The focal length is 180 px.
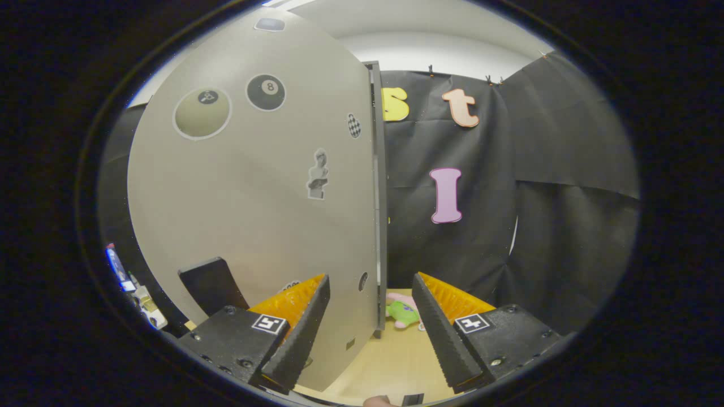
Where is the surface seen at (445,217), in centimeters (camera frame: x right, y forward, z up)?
(37.0, 80.8, -6.6)

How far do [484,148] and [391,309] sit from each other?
0.931 meters

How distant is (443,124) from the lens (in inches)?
28.31

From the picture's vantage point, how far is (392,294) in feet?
2.459

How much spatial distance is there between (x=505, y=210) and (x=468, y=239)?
265 millimetres

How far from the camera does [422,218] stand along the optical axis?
2.745 ft

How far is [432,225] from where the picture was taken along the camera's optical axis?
2.730ft

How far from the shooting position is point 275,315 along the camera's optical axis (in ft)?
0.258

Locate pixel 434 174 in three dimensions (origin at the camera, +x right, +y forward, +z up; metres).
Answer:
(0.307, 0.782, 0.161)

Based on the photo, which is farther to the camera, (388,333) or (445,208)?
(445,208)

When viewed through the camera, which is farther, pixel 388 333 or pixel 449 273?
pixel 449 273

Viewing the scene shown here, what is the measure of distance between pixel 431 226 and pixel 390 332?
1.920 feet

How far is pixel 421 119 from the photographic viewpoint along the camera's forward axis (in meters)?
0.739

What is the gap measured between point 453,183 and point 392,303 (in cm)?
67.1

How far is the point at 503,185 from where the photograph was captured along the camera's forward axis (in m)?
0.710

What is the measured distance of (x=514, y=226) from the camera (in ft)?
2.374

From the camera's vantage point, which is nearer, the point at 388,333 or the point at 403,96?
the point at 388,333

